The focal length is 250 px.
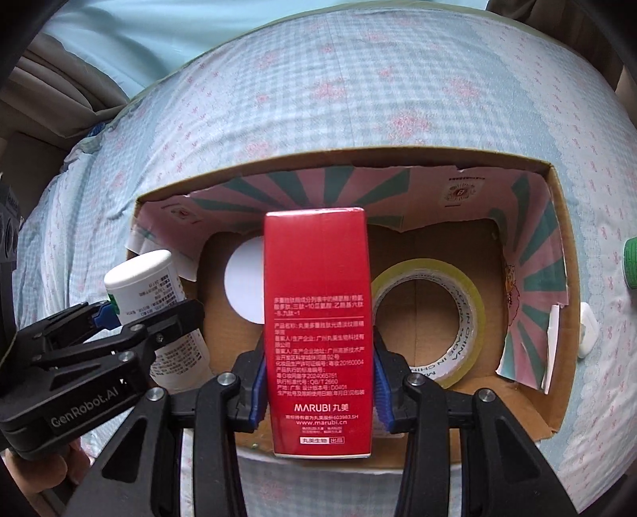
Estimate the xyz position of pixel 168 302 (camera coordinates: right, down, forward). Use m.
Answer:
(-0.086, 0.017, 0.120)

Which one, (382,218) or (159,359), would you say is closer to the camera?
(159,359)

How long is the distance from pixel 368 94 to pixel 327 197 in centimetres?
17.0

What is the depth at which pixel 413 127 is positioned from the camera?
0.20 metres

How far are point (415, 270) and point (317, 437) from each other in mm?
119

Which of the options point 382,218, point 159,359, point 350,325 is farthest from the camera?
point 382,218

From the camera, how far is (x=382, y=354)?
0.301 ft

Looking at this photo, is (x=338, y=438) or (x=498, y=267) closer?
(x=338, y=438)

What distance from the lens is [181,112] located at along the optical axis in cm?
30.9

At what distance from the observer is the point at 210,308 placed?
0.23m

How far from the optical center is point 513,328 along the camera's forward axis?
141 mm

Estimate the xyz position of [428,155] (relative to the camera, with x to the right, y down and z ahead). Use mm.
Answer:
(57, -61, 108)

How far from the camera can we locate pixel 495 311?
0.537 feet

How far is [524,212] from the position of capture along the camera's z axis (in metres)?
0.12

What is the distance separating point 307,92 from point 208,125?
0.15 m

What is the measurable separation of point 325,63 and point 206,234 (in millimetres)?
277

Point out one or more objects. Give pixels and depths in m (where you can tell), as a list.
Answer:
- small white case (587, 334)
- red carton (319, 318): 0.089 m
- tape roll (470, 318): 0.142 m
- white disc (243, 286): 0.183 m

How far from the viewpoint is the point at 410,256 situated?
0.19 m
